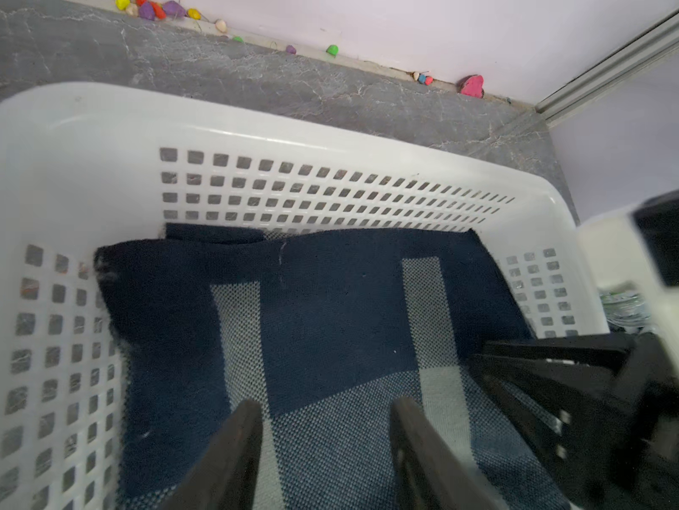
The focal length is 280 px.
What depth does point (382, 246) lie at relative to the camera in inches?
8.48

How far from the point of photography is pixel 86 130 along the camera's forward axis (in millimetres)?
94

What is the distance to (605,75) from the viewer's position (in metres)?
0.471

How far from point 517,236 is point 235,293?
9.50 inches

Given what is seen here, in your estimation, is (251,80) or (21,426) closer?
(21,426)

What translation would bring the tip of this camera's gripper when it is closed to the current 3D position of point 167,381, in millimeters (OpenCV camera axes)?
(-73, 6, 32)

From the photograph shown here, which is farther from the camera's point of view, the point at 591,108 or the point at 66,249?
the point at 591,108

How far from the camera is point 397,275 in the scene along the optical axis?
223 mm

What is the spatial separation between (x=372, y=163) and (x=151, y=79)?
0.183m

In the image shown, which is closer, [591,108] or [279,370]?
[279,370]

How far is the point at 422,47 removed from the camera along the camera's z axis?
35.9 cm

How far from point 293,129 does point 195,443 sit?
142 mm

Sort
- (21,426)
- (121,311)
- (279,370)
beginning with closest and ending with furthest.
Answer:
(21,426)
(121,311)
(279,370)

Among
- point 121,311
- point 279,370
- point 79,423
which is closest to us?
point 79,423

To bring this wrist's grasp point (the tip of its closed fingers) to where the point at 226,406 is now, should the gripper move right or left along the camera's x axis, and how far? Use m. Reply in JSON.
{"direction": "left", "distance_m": 0.051}

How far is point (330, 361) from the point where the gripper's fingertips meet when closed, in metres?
0.097

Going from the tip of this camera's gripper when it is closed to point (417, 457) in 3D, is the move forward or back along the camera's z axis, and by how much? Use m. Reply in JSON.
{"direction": "back", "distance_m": 0.021}

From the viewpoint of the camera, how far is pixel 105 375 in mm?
120

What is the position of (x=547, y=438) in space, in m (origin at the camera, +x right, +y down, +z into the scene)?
(0.097, 0.081, 0.143)

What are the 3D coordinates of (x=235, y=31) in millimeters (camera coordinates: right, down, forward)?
(-101, -203, 267)

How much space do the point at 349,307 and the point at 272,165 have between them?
0.345 ft

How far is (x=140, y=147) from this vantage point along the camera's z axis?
0.109 metres

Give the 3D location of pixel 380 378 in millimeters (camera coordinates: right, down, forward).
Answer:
(28, 83, 209)

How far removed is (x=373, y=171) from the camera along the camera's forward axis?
0.164 meters

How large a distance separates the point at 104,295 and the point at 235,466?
10.0 centimetres

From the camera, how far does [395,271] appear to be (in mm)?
222

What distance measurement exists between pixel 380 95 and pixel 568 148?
1.343 feet
